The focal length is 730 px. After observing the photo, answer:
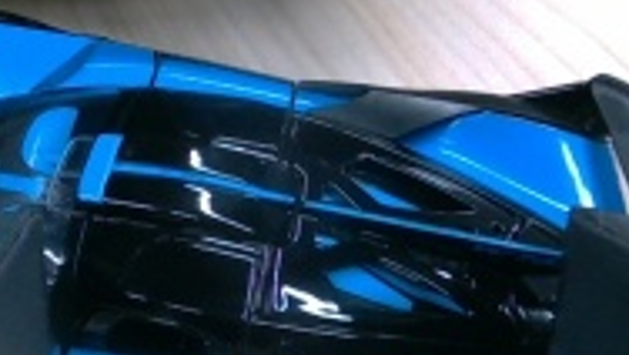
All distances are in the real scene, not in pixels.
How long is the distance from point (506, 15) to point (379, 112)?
2.89 inches

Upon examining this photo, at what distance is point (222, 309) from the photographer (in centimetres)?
9.8

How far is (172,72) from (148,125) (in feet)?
0.055

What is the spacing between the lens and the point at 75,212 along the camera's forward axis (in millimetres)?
100

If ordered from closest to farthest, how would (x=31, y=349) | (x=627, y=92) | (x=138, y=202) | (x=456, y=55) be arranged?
(x=31, y=349)
(x=138, y=202)
(x=627, y=92)
(x=456, y=55)

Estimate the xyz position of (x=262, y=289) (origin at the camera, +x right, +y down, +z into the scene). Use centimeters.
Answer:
(-0.7, 1.5, 9.9)

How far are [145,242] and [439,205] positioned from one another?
4.4 cm

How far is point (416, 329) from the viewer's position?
102mm

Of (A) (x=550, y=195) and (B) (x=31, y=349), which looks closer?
(B) (x=31, y=349)

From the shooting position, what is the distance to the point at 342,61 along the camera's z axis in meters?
0.167

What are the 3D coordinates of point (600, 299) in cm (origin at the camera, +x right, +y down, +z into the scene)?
(3.1, 1.4, 8.3)

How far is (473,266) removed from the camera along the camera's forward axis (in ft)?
0.350

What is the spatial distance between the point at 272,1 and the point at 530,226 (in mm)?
90

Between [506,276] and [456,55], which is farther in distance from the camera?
[456,55]

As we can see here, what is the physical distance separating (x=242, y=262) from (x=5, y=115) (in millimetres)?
51

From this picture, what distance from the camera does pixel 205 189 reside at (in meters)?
0.103

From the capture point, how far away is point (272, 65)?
0.164m

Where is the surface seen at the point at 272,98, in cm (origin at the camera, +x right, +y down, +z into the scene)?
(-0.7, -1.3, 12.1)

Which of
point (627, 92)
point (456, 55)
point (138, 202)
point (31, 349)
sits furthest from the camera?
point (456, 55)

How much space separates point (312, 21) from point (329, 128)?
63 mm

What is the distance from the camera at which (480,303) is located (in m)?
0.105

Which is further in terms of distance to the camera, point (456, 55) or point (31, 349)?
point (456, 55)

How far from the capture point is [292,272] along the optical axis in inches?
3.97
